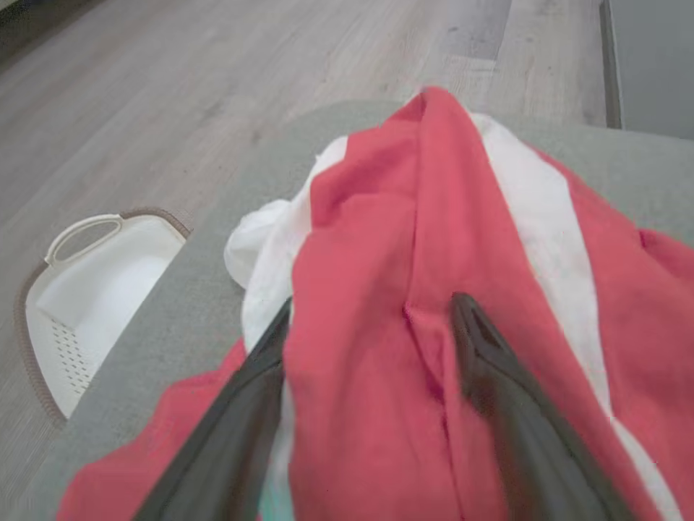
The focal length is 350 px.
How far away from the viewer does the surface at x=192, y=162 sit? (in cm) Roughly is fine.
93 centimetres.

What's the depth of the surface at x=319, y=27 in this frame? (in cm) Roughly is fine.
130 centimetres.

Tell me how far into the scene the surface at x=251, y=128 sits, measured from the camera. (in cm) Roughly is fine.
101 centimetres.

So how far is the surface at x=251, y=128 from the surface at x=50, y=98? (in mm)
776 millimetres.

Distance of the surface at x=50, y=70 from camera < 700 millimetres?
No.

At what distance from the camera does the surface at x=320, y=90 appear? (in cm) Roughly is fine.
107 centimetres.

